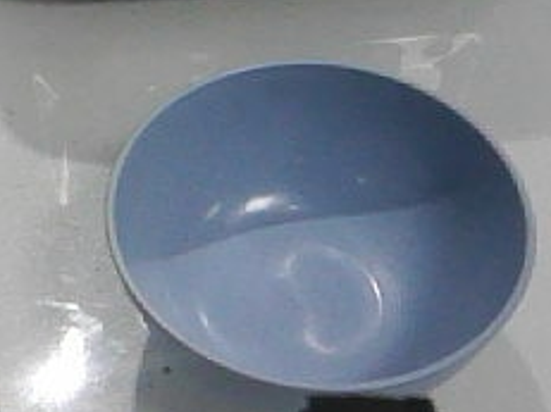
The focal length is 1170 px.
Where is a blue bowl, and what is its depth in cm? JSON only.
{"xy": [318, 225], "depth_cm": 43.0}
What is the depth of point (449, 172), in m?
0.41
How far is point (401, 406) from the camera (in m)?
0.11
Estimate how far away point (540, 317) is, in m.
0.41
